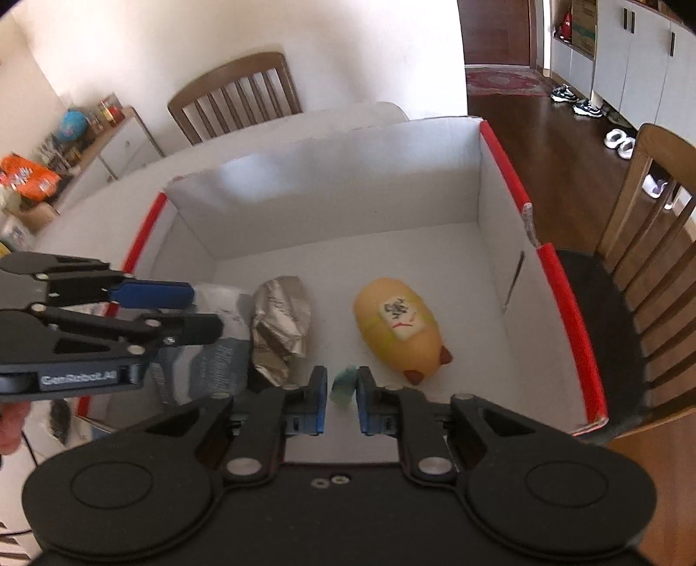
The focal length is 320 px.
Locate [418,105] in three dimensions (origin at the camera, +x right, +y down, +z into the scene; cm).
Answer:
(28.7, -71.7, 103.5)

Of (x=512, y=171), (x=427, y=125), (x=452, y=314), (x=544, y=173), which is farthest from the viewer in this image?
(x=544, y=173)

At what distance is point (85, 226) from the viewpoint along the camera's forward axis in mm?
531

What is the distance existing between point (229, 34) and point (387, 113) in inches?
33.32

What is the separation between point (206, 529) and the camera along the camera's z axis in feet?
0.125

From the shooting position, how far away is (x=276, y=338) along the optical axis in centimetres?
21.0

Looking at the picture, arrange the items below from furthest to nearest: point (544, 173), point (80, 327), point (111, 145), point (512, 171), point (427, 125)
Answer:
point (544, 173) > point (111, 145) > point (427, 125) > point (512, 171) > point (80, 327)

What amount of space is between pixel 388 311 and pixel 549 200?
1.425 meters

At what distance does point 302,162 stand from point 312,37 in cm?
96.4

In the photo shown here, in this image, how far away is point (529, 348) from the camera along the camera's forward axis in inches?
6.50

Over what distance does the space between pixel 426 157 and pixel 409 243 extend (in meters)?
0.080

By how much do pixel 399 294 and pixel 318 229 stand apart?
0.124 m

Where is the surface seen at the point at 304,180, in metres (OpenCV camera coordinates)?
(-0.030, -0.094, 0.248)

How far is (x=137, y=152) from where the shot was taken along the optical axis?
1.022 metres

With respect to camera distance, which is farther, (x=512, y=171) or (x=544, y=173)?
(x=544, y=173)

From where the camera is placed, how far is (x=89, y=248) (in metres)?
0.469

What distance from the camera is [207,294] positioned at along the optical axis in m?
0.210

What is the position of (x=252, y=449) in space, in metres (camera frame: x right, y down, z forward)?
(-0.019, 0.032, 0.062)

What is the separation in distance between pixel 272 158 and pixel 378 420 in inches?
8.23

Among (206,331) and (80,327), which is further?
(206,331)

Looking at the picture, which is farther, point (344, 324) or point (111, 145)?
point (111, 145)

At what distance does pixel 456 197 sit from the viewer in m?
0.253

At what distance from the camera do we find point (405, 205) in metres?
0.265
